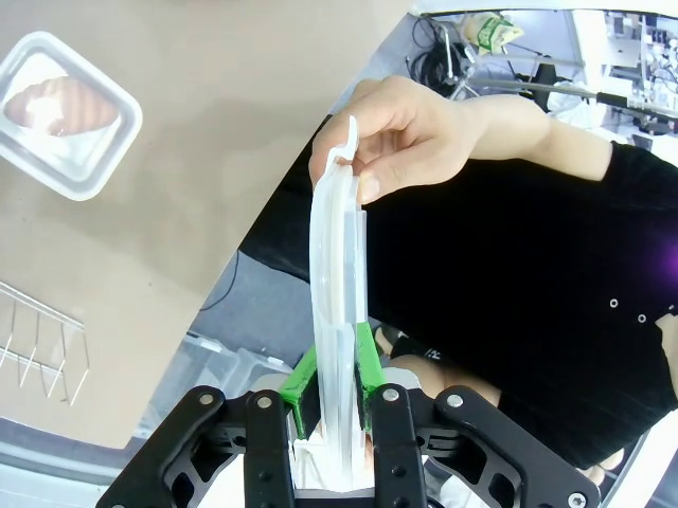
Which is nearer to us in this shot, the spot at pixel (179, 176) or the spot at pixel (198, 324)? The spot at pixel (179, 176).
Which is nearer to us in this shot, the spot at pixel (57, 209) or the spot at pixel (541, 88)? The spot at pixel (57, 209).
Which is nearer to us in this shot, the spot at pixel (326, 42) or the spot at pixel (595, 164)? The spot at pixel (595, 164).
the depth at the spot at pixel (413, 159)? A rough figure will do. Approximately 9 inches.
Please compute the straight-line distance between the spot at pixel (57, 209) and the spot at pixel (179, 176). A rough figure will do. Approximately 7 inches.
How far is it from the spot at pixel (198, 324) over to the spot at pixel (326, 42)? A rough figure will do. Approximately 53 inches.
Measure how far the spot at pixel (413, 159) and the spot at pixel (541, 88) are from each other. A rough figure will do. Approximately 67 inches.
